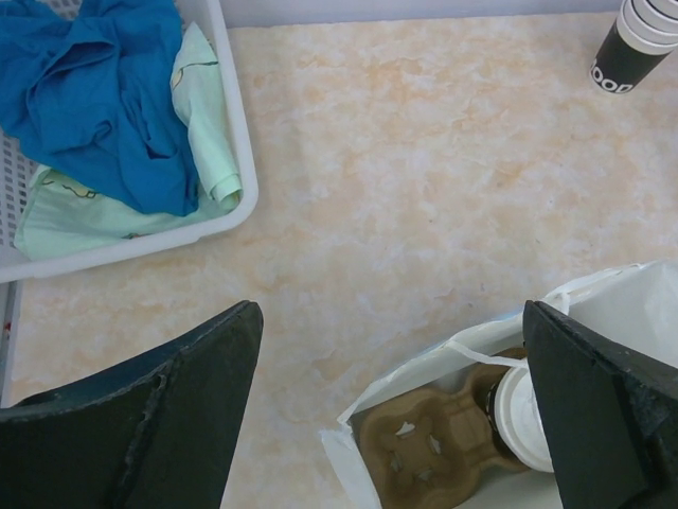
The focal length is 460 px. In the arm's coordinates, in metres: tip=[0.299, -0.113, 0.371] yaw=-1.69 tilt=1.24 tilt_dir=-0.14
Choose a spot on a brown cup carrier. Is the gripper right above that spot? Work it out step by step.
Brown cup carrier: at (431, 442)
Going straight down, the gripper lands at: (367, 395)
Error right in the image ≈ 0.065 m
Error up in the image ≈ -0.046 m
Image right, in the arm's axes = (cos(yaw), sin(yaw)) = (cos(-1.69), sin(-1.69)) = (-0.119, -0.993)
Image up, in the arm's axes = (-sin(yaw), cos(yaw)) = (0.993, -0.119)
Move = error right × image right + error up × image up = 0.065 × (-0.119, -0.993) + (-0.046) × (0.993, -0.119) = (-0.053, -0.059) m
New position = tip + move = (0.299, -0.113) + (-0.053, -0.059) = (0.246, -0.172) m
Length of the move = √((-0.053)² + (-0.059)²) = 0.079 m
Lined up (within 0.02 m)? 0.079 ≥ 0.02, so no
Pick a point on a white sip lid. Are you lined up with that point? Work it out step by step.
White sip lid: at (516, 410)
Going straight down, the gripper lands at: (367, 395)
Error right in the image ≈ 0.110 m
Error up in the image ≈ -0.021 m
Image right, in the arm's axes = (cos(yaw), sin(yaw)) = (cos(-1.69), sin(-1.69)) = (-0.119, -0.993)
Image up, in the arm's axes = (-sin(yaw), cos(yaw)) = (0.993, -0.119)
Move = error right × image right + error up × image up = 0.110 × (-0.119, -0.993) + (-0.021) × (0.993, -0.119) = (-0.034, -0.107) m
New position = tip + move = (0.299, -0.113) + (-0.034, -0.107) = (0.265, -0.220) m
Length of the move = √((-0.034)² + (-0.107)²) = 0.112 m
Lined up (within 0.02 m)? 0.112 ≥ 0.02, so no
